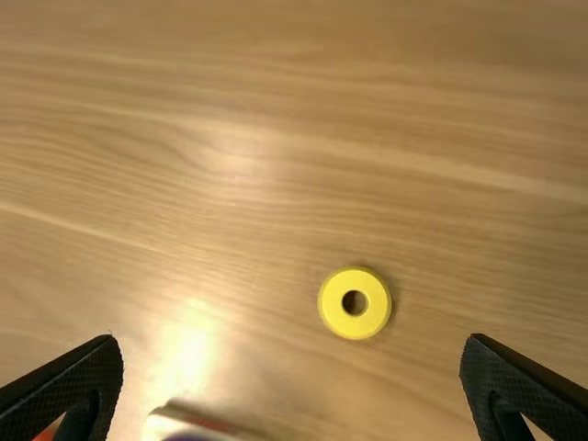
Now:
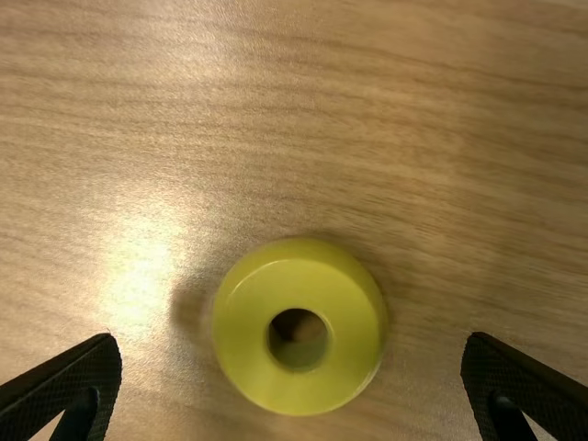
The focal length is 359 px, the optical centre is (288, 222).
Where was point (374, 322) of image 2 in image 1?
[385, 294]
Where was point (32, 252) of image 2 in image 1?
[237, 273]
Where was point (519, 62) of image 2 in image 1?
[438, 198]
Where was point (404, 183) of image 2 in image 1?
[396, 244]
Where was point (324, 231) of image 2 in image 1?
[364, 264]
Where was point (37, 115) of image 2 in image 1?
[246, 217]
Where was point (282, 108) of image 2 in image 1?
[346, 215]
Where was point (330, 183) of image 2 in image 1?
[366, 244]
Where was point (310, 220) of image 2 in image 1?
[358, 259]
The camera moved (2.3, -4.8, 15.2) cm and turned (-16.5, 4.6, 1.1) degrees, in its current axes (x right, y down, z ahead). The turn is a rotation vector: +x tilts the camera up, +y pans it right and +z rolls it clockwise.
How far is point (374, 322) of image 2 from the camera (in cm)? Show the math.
Same point in image 1: (385, 294)
Lens distortion: small
With the camera's turn undone = (385, 294) rotated by (16.5, -4.6, -1.1) degrees = (354, 188)
Parallax in y = 188 - 322 = -134 px
Pixels from centre = 188 - 222 = -34 px
Depth = (focal length · move down - pixels from centre · move ahead) / parallax = (359 · (-4.8) - (-34) · 15.2) / (-134) = (-1723.2 - (-516.8)) / (-134) = -1206.4 / (-134) = 9.0 cm
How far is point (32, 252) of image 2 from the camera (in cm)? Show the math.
Same point in image 1: (237, 273)
Lens distortion: small
With the camera's turn undone = (237, 273) rotated by (16.5, -4.6, -1.1) degrees = (207, 170)
Parallax in x = 207 - 32 = 175 px
Pixels from centre = 207 - 288 = -81 px
Depth = (focal length · move right - pixels from centre · move ahead) / parallax = (359 · 2.3 - (-81) · 15.2) / 175 = (825.7 - (-1231.2)) / 175 = 2056.9 / 175 = 11.8 cm
